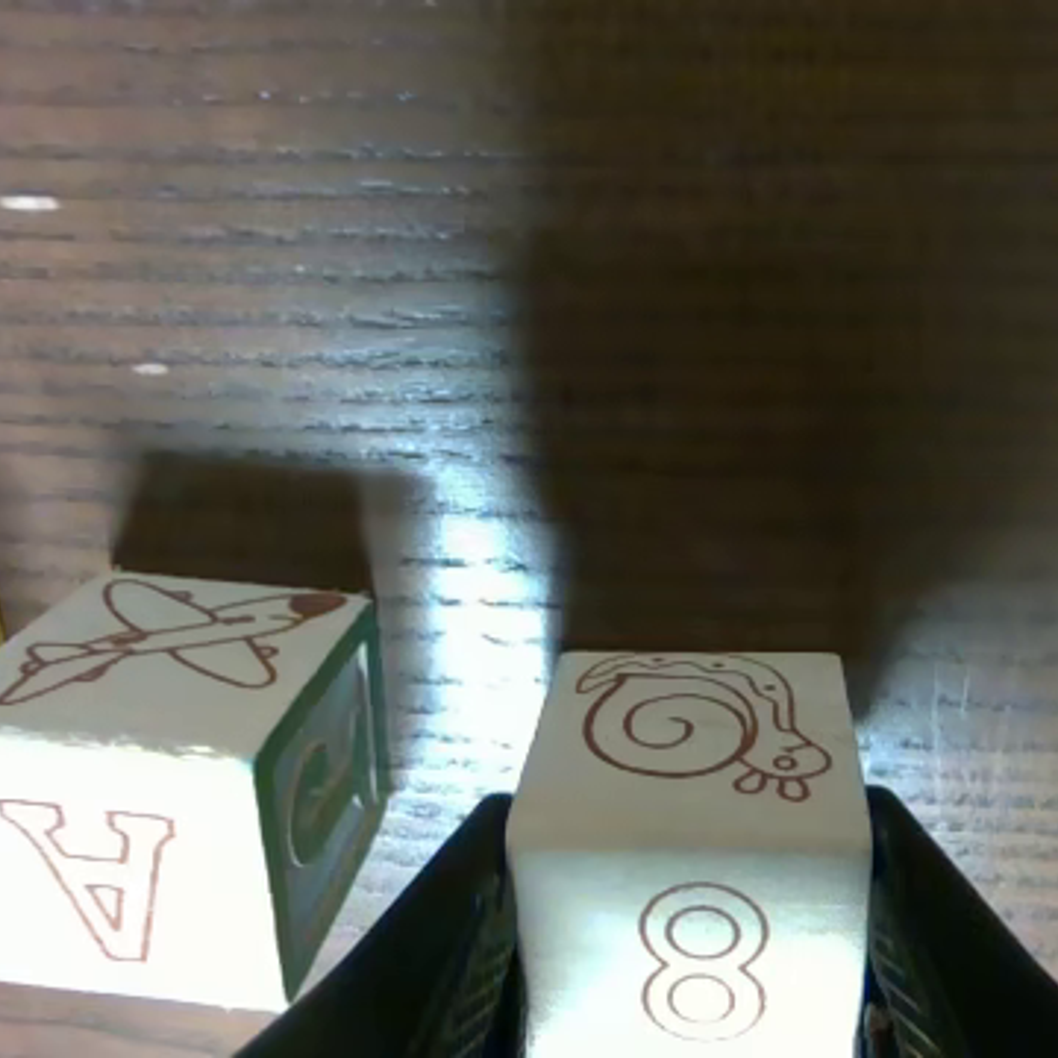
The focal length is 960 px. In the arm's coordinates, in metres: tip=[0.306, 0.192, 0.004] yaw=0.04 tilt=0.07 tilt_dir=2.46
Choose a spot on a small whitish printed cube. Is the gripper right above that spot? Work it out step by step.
Small whitish printed cube: at (148, 774)
Spot straight below the gripper: (671, 875)
Gap right in the image ≈ -0.042 m
Gap up in the image ≈ 0.019 m
Image right, in the arm's axes = (cos(yaw), sin(yaw)) = (cos(0.04), sin(0.04)) = (0.999, 0.040)
Image up, in the arm's axes = (-sin(yaw), cos(yaw)) = (-0.040, 0.999)
Move = gap right · image right + gap up · image up = -0.042 · (0.999, 0.040) + 0.019 · (-0.040, 0.999) = (-0.043, 0.017) m
Goal = tip + move = (0.306, 0.192) + (-0.043, 0.017) = (0.263, 0.209) m
Distance to move = √((-0.043)² + 0.017²) = 0.046 m
Lined up (within 0.02 m)? 0.046 ≥ 0.02, so no
